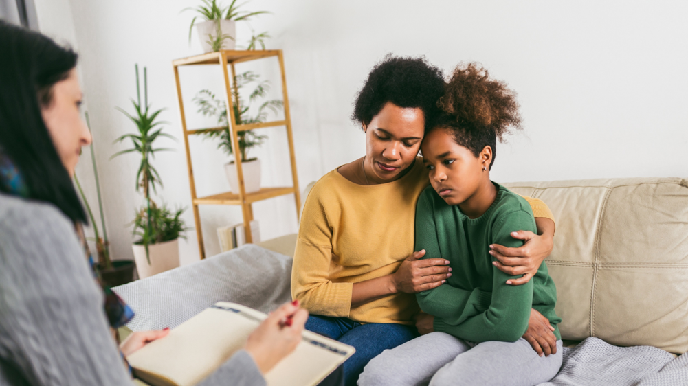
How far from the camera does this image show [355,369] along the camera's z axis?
109 centimetres

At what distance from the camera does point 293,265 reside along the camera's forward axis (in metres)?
1.24

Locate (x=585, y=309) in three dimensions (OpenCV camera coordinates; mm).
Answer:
(624, 301, 1188)

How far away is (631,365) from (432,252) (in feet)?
1.69

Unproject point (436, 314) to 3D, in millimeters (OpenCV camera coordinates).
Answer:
(224, 293, 1110)

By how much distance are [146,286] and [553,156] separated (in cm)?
143

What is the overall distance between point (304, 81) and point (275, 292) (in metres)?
1.15

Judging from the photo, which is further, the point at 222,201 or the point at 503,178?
the point at 222,201

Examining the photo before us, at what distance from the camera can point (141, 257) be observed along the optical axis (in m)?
2.79

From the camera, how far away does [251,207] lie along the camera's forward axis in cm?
267

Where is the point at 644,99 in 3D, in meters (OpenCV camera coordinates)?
(0.91, -0.28, 1.39)

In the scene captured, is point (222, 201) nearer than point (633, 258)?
No

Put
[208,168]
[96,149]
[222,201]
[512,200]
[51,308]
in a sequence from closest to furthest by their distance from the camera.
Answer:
[51,308], [512,200], [222,201], [208,168], [96,149]

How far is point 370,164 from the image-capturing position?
1175 millimetres

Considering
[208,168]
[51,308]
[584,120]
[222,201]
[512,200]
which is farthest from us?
[208,168]

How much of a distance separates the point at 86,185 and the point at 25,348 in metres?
3.38

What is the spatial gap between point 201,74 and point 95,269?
222 cm

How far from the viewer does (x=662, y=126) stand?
4.49ft

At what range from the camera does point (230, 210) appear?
112 inches

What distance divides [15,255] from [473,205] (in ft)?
3.07

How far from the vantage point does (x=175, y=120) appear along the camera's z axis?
115 inches

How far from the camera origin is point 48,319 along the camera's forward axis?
46 centimetres
